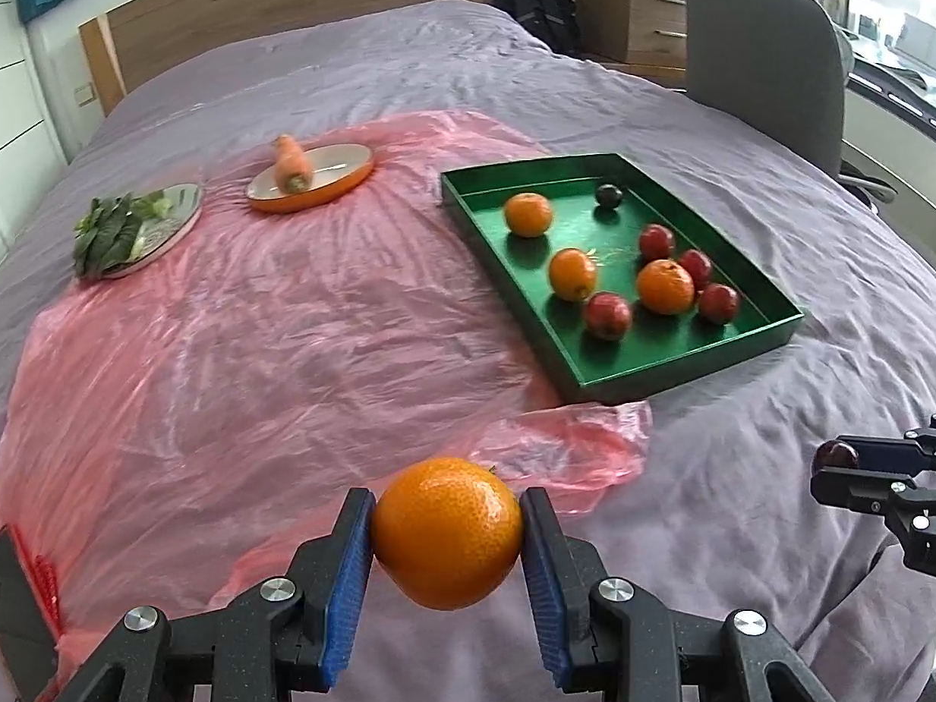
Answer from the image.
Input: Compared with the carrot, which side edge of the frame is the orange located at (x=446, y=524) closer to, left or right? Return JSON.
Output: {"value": "right"}
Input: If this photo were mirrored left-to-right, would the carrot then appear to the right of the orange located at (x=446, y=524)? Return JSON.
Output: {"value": "yes"}
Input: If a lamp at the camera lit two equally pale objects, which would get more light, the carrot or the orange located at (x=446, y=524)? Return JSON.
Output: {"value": "the orange"}
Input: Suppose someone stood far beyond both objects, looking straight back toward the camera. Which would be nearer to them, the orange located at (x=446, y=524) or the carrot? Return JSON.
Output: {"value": "the carrot"}
